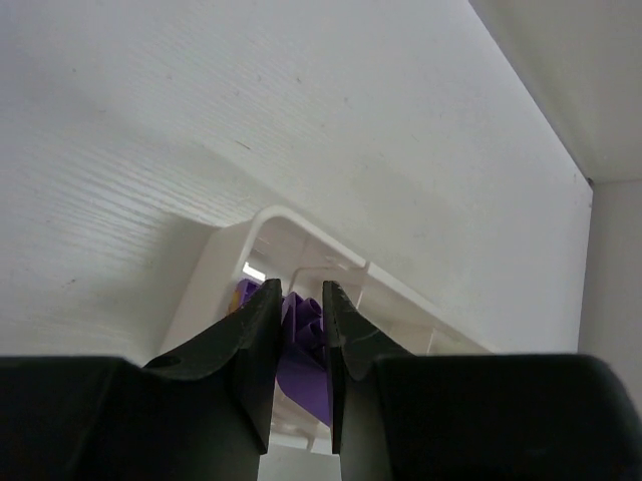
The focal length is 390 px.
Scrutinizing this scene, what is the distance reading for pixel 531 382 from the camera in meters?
0.03

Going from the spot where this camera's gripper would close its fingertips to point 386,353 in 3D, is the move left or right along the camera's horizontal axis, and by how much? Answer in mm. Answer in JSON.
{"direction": "right", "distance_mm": 19}

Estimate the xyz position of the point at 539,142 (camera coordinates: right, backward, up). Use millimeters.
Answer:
(301, -542, 144)

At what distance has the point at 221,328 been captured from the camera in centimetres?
9.6

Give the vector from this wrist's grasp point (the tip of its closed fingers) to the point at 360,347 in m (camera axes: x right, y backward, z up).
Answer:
(0.014, 0.065, -0.006)

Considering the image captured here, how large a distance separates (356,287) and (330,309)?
128 millimetres

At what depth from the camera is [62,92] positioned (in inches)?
6.72

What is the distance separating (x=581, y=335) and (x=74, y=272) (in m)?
0.78

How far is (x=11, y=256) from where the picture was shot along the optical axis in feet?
0.52

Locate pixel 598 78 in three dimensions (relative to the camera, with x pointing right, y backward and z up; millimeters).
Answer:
(360, -507, 219)

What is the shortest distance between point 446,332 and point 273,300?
7.82 inches

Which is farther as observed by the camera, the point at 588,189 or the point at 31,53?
the point at 588,189

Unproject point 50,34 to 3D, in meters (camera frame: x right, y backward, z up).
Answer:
(-0.118, -0.168, 0.091)

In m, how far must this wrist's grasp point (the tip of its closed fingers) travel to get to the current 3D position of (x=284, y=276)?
0.10

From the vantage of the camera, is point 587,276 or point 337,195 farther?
point 587,276

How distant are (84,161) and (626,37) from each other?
55.8cm

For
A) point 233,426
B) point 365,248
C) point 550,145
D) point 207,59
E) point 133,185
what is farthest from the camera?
point 550,145

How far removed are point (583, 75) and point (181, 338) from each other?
58.8cm

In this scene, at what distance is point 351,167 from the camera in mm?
292

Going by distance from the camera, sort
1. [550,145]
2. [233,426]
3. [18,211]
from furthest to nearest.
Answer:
[550,145] > [18,211] > [233,426]

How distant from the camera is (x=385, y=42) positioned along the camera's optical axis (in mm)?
317

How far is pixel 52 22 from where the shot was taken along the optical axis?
168 millimetres

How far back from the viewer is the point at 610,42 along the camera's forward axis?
1.478ft

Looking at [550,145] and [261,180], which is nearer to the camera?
[261,180]

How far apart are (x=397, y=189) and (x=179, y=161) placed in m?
0.18

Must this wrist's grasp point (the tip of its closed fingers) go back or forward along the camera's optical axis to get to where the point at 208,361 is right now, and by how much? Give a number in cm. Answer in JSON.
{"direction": "back", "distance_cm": 7.5}

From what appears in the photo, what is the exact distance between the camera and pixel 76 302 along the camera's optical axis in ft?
0.57
